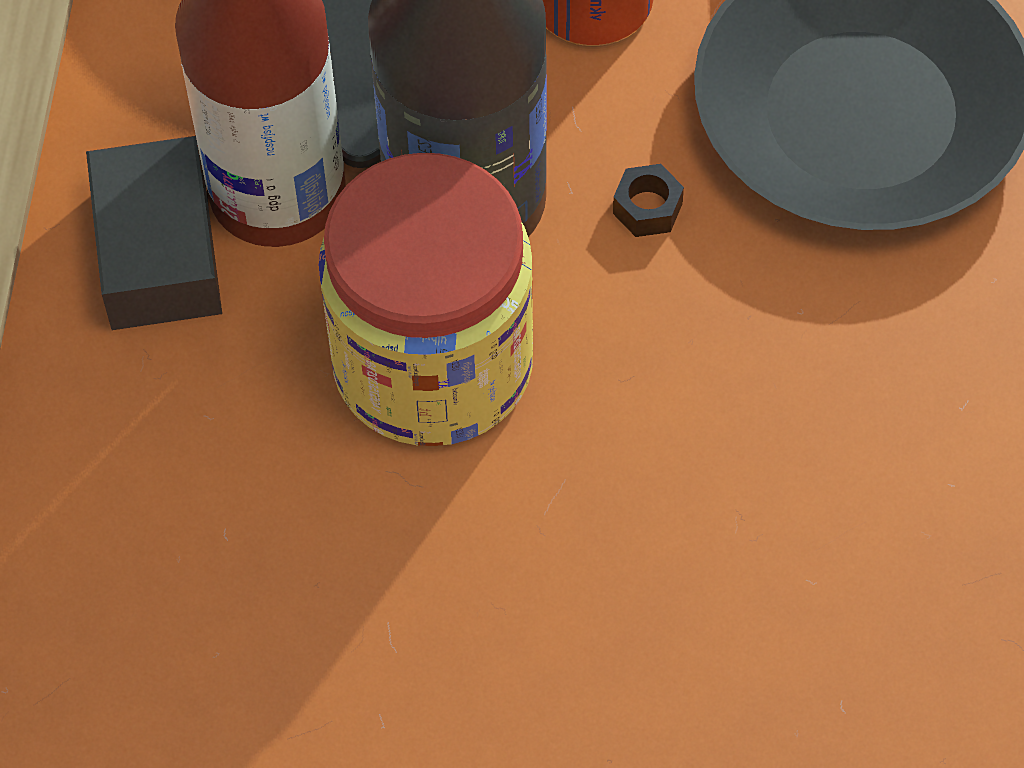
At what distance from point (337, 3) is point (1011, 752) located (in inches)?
17.00

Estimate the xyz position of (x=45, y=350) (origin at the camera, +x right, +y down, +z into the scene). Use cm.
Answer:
(-19.0, -1.4, 115.8)

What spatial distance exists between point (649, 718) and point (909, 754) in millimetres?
99

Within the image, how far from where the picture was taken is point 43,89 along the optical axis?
1211 millimetres

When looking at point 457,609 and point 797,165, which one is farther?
point 797,165

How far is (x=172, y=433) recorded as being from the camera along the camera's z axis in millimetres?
1139

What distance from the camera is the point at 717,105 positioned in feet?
3.90

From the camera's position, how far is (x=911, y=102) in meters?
1.21

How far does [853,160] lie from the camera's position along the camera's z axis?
119.1 cm

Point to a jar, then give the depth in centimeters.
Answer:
(428, 299), 105.0 centimeters

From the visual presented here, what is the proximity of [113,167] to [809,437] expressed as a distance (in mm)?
304

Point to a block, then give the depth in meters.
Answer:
[153,233], 1.146 meters

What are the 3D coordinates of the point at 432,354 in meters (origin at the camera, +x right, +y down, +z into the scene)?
(-0.030, -0.011, 1.062)

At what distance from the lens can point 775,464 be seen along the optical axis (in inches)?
44.45

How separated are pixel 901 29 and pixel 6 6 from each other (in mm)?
387

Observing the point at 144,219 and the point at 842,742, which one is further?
the point at 144,219

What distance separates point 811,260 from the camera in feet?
3.85

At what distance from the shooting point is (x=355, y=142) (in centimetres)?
119.4
